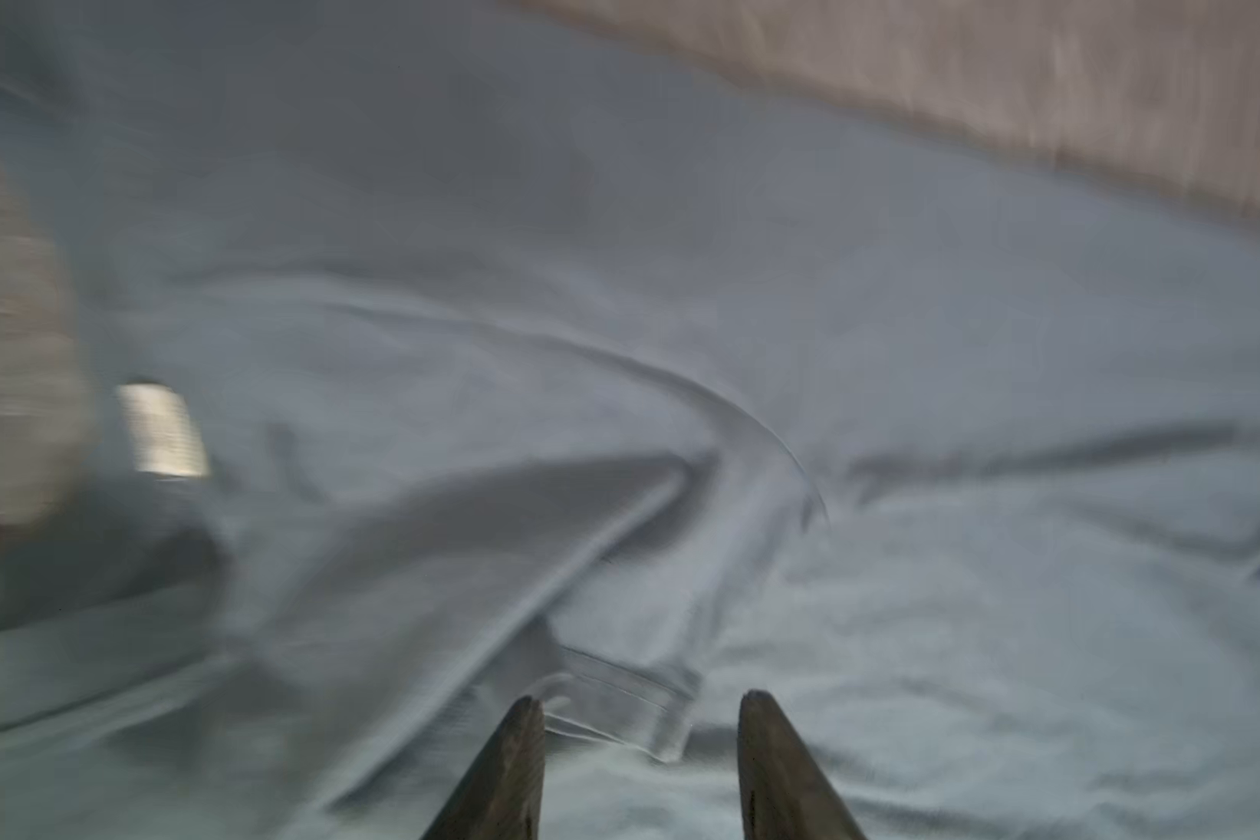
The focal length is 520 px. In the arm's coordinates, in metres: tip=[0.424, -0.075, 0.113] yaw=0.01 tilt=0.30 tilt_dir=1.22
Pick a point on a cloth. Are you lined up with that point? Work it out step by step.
Cloth: pixel (681, 391)
Where the gripper would land: (607, 535)
Offset right in the image ≈ 0.026 m
Offset up in the image ≈ 0.050 m
Image right, in the arm's axes = (cos(yaw), sin(yaw)) = (cos(0.01), sin(0.01)) = (1.000, 0.010)
Image up, in the arm's axes = (-sin(yaw), cos(yaw)) = (-0.010, 1.000)
Move = offset right · image right + offset up · image up = 0.026 · (1.000, 0.010) + 0.050 · (-0.010, 1.000) = (0.025, 0.050) m
New position = tip + move = (0.424, -0.075) + (0.025, 0.050) = (0.449, -0.025) m
Distance to move = √(0.025² + 0.050²) = 0.056 m
Lined up (within 0.02 m)? 0.056 ≥ 0.02, so no
